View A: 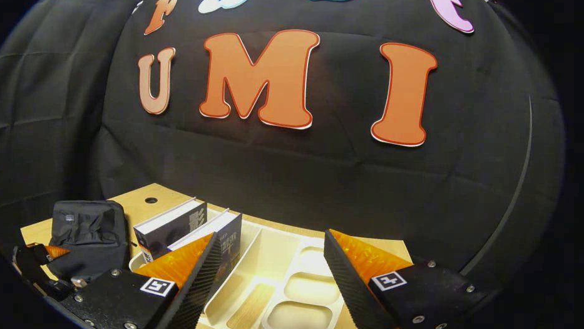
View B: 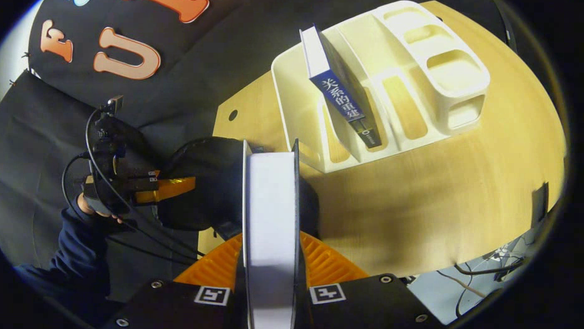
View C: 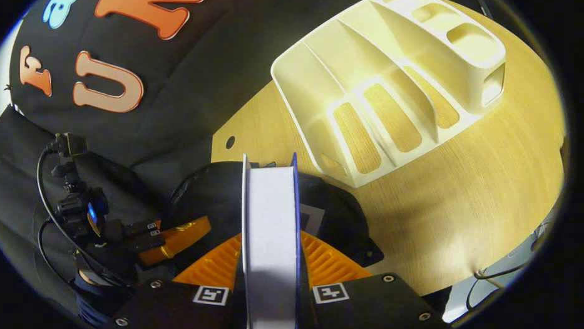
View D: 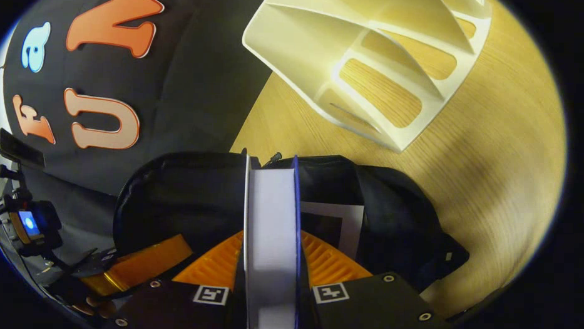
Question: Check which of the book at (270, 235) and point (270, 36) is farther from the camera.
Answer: point (270, 36)

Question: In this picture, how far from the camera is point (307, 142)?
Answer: approx. 377 mm

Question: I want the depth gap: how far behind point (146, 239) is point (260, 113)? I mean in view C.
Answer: approx. 470 mm

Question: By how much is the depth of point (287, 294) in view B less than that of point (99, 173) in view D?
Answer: 479 mm

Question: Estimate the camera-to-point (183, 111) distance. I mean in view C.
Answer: approx. 661 mm

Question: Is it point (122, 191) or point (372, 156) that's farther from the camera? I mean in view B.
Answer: point (372, 156)

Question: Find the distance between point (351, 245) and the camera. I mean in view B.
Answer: approx. 349 mm

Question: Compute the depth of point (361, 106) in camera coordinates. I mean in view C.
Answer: approx. 385 mm

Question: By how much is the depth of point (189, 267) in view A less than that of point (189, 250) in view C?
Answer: 130 mm

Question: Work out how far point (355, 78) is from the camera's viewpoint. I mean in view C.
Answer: approx. 368 mm

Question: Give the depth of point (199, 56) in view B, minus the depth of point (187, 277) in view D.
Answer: 476 mm

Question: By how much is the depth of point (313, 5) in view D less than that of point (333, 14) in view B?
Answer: 221 mm

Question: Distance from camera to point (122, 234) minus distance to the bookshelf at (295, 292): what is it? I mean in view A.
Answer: approx. 131 mm

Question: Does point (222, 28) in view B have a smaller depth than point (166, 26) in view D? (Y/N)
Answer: N

